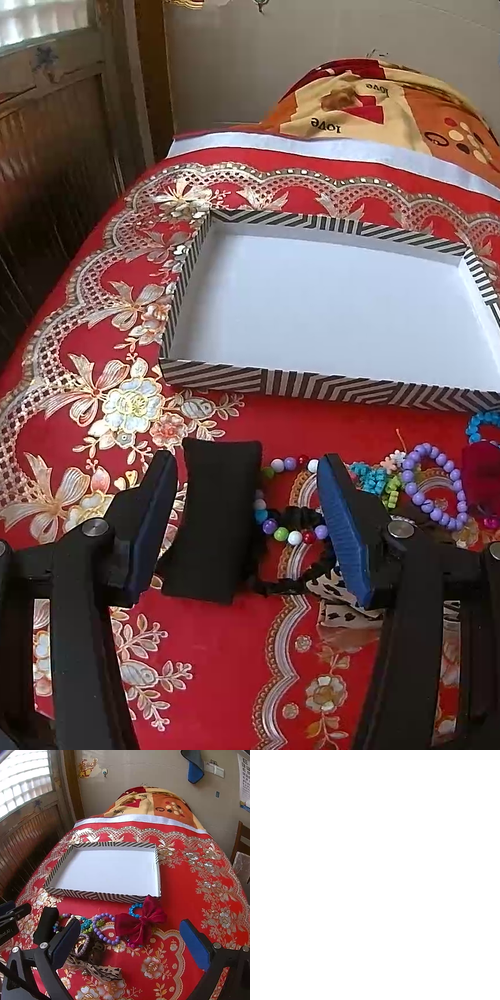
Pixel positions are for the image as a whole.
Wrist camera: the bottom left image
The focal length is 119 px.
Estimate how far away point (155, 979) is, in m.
0.173
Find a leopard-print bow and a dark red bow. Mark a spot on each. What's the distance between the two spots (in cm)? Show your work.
Leopard-print bow: at (98, 969), depth ≈ 17.2 cm
Dark red bow: at (140, 924), depth ≈ 22.2 cm
Gap across the image ≈ 11.0 cm
Depth gap = 22.2 − 17.2 = 5.0 cm
Straight-line distance = √(gap across the image² + depth gap²) = √(11.0² + 5.0²) = 12.1 cm
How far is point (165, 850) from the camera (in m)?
0.419
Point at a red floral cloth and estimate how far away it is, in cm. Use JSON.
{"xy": [204, 884], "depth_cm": 31.2}
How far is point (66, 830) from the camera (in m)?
0.705
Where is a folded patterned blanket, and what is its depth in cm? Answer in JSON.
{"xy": [150, 801], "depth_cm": 55.6}
